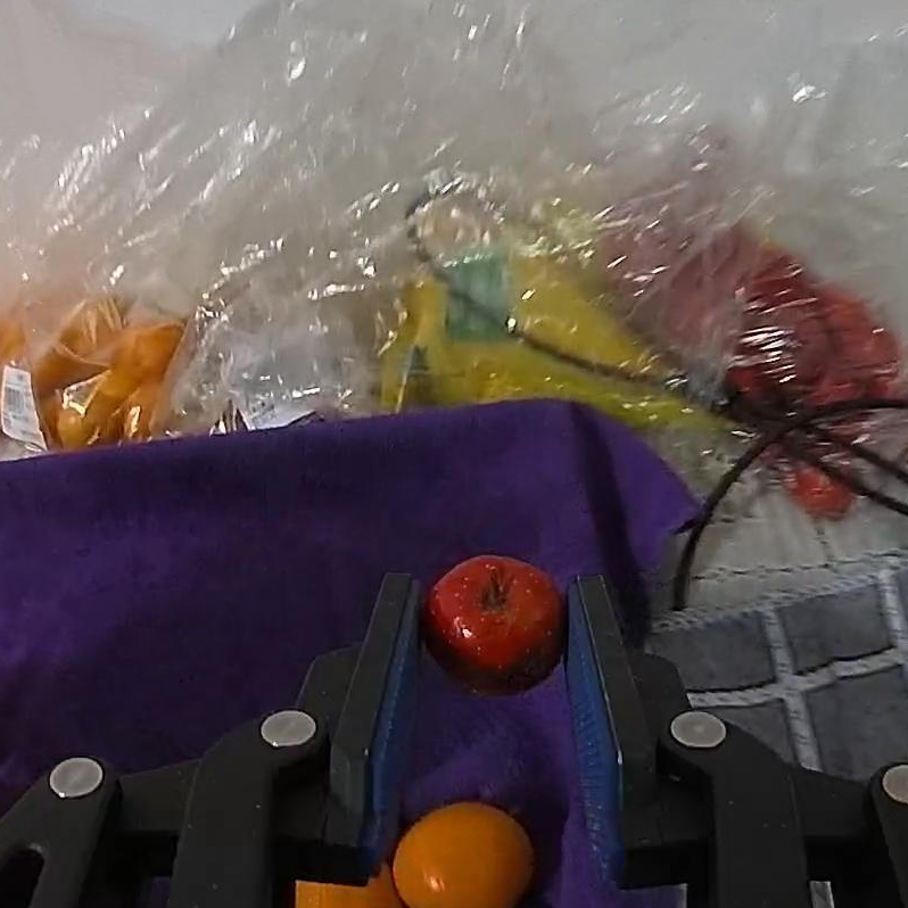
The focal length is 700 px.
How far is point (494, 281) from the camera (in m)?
0.247
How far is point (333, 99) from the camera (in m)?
0.247
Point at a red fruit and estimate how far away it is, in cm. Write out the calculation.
Pixel: (494, 621)
Edges: (494, 555), (494, 693)
Size in pixels = 693 − 555 = 138 px
Physical size ≈ 2.3 cm
Depth = focal length × physical size / size in pixels = 700 × 2.3 / 138 = 11.7 cm
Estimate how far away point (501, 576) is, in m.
0.114
